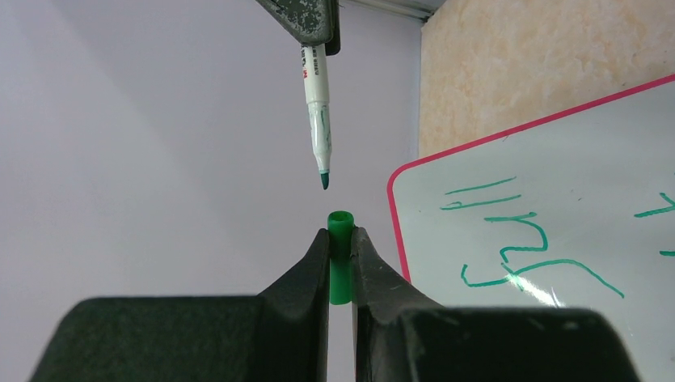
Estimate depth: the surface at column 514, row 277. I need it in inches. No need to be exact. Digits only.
10
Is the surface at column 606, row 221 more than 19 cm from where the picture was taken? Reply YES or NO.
YES
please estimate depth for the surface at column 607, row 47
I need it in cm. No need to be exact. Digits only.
38
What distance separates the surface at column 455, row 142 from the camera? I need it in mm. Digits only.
653
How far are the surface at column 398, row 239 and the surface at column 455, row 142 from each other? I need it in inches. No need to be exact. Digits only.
16
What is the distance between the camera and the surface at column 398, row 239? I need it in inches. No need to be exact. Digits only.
12
